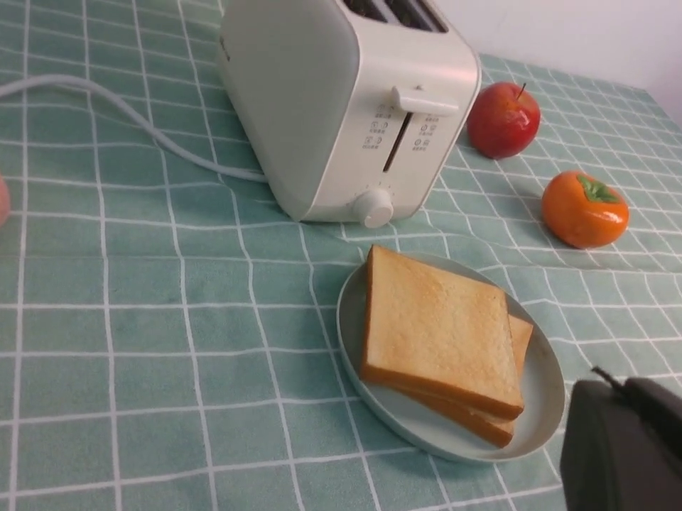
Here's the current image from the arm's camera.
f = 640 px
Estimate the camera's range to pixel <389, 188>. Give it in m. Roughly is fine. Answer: 0.50
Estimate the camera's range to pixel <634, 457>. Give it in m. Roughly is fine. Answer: 0.09
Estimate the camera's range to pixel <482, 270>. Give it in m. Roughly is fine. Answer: 0.57
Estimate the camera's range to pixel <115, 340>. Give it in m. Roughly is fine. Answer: 0.38
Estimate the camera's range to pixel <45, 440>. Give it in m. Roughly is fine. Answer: 0.33
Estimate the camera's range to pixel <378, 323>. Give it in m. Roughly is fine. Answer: 0.42
